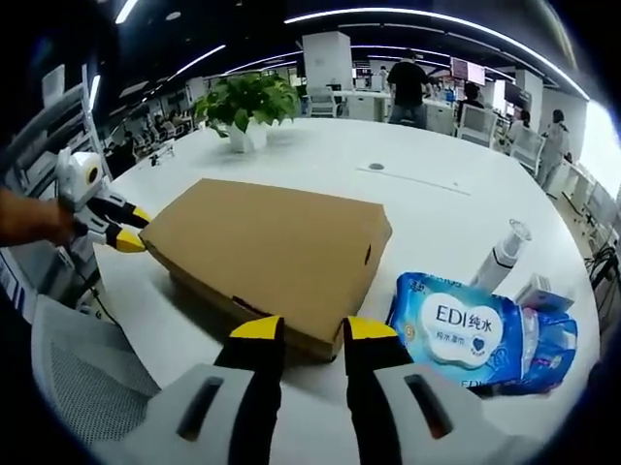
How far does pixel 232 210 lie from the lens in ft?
0.73

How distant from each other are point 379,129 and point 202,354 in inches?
37.40

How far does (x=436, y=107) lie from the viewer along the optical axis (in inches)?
80.41

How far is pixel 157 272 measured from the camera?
0.28 meters

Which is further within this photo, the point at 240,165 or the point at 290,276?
the point at 240,165

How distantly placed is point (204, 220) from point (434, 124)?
121.22 inches

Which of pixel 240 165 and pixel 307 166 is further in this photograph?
pixel 240 165

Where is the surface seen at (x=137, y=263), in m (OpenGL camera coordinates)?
(-0.353, -0.071, -0.298)

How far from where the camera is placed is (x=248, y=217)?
209mm

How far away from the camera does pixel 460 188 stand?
39.3 cm

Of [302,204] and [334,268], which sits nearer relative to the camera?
[334,268]

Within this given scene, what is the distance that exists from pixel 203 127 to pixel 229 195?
1.60 meters

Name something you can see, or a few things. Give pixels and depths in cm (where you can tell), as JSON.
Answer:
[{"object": "potted plant", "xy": [247, 102], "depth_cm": 53.1}, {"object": "spray bottle", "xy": [505, 252]}]

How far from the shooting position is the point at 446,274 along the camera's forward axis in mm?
232

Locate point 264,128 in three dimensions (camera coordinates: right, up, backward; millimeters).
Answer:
(-173, 372, -675)

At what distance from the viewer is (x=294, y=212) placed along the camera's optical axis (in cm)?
20.6

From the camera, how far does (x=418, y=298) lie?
0.587 feet

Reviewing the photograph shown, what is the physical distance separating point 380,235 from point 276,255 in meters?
0.10
